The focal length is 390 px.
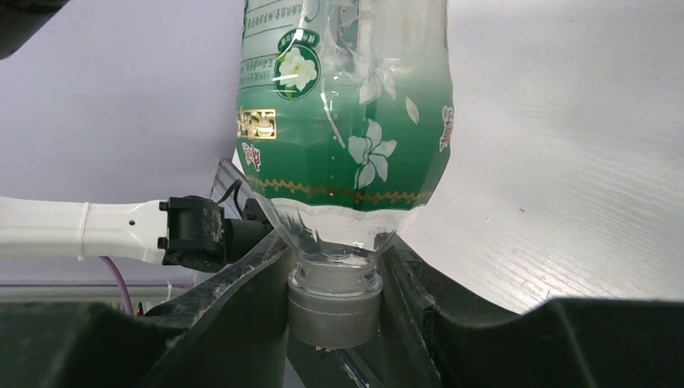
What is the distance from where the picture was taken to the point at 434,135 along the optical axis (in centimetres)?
9.5

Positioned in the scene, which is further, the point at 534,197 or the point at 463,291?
the point at 534,197

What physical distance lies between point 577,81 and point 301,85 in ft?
0.77

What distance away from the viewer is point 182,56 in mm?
669

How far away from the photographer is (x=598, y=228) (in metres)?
0.23

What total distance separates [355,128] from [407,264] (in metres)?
0.04

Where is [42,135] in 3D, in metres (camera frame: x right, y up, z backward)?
(-0.491, 0.095, -0.625)

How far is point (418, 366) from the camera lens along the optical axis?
0.231 feet

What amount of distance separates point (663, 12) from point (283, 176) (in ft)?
0.83

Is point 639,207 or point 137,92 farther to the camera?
point 137,92

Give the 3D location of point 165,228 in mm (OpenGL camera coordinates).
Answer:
(-206, -41, -449)

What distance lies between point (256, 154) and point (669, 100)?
0.23 meters

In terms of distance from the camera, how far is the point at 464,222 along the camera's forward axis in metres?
0.30

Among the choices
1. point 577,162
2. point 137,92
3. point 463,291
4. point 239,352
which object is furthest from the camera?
point 137,92

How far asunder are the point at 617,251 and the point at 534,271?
0.166 ft

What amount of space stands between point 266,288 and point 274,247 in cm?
3.0

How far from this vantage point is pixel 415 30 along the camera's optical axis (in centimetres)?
9.1

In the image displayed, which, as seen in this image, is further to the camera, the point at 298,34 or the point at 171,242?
the point at 171,242

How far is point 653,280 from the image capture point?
8.03 inches

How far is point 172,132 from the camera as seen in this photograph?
2.353 ft

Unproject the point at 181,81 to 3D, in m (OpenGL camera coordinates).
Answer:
(-0.288, 0.201, -0.688)

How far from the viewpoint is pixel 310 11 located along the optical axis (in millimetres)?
87

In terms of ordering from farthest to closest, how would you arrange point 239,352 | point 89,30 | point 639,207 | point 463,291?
1. point 89,30
2. point 639,207
3. point 463,291
4. point 239,352
